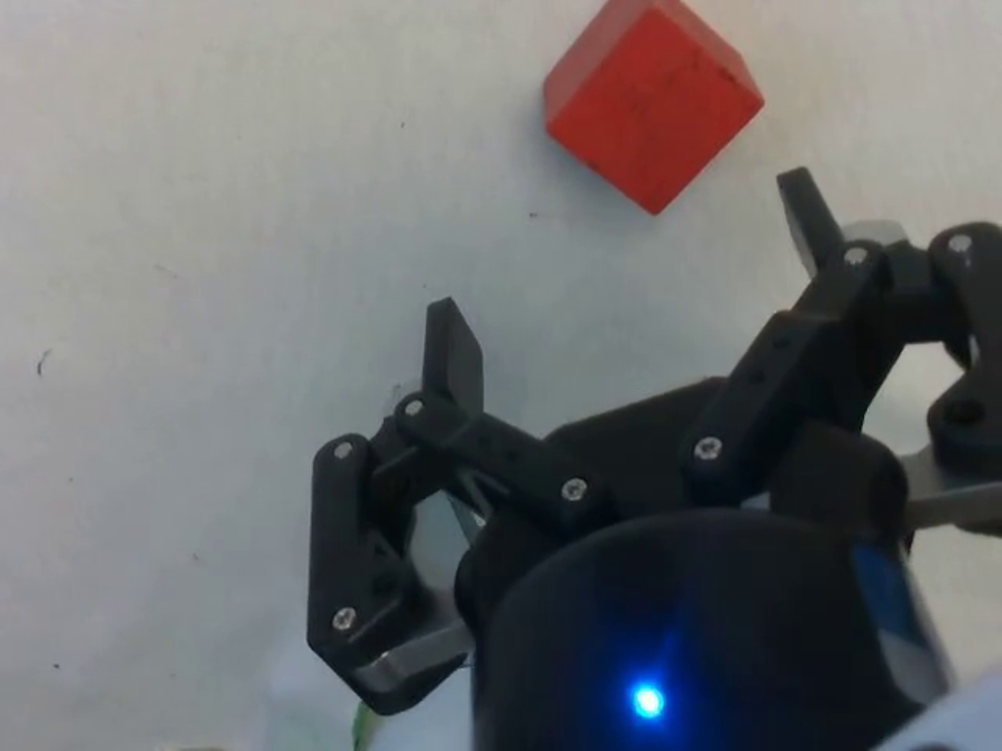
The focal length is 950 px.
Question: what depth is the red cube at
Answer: 29.2 centimeters.

